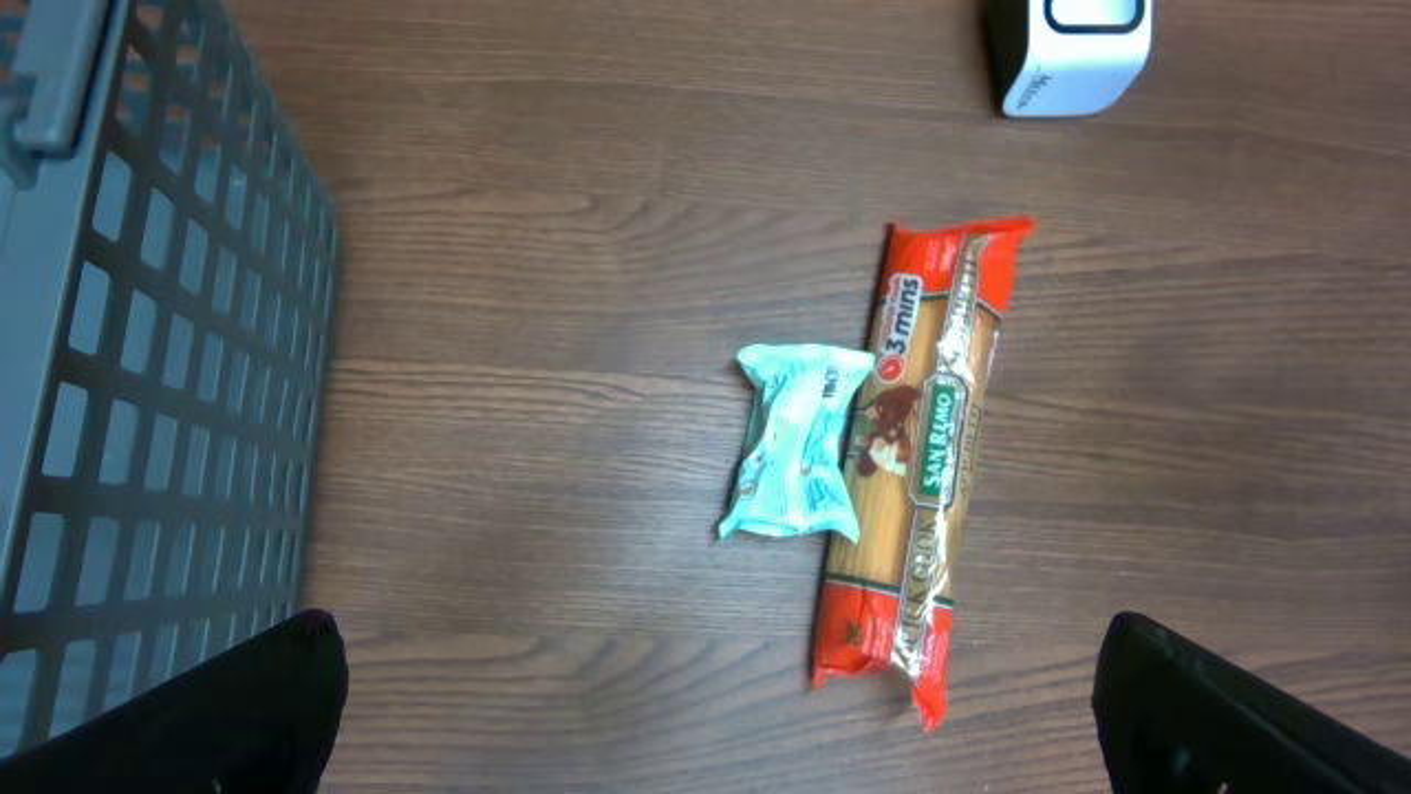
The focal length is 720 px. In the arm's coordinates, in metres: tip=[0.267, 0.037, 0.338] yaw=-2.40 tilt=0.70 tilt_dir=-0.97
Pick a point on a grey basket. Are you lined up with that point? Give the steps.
Grey basket: pixel (168, 223)
Going straight down, the gripper lands at: (644, 587)
Offset right in the image ≈ -0.178 m
Offset up in the image ≈ 0.129 m
Image right, in the arm's axes = (cos(yaw), sin(yaw)) = (cos(-2.40), sin(-2.40)) = (-0.737, -0.675)
Image up, in the arm's axes = (-sin(yaw), cos(yaw)) = (0.675, -0.737)
Move = offset right × image right + offset up × image up = -0.178 × (-0.737, -0.675) + 0.129 × (0.675, -0.737) = (0.218, 0.025) m
Target = tip + move = (0.267, 0.037) + (0.218, 0.025) = (0.485, 0.062) m
Length of the move = √(0.218² + 0.025²) = 0.219 m
Lined up (within 0.02 m)? 0.219 ≥ 0.02, so no
